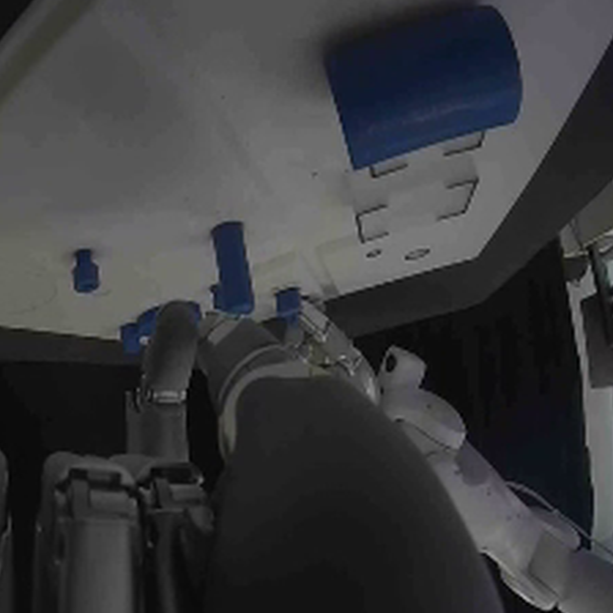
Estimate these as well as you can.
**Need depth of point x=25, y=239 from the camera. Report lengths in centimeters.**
Approx. 12.9 cm

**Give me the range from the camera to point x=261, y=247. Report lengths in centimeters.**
Approx. 25.3 cm

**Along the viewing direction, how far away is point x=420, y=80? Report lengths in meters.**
Approx. 0.117 m

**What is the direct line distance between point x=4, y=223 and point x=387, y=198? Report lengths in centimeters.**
Approx. 17.9 cm

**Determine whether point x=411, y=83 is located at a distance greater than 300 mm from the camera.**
Nope

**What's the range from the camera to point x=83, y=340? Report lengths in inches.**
Approx. 12.9 in

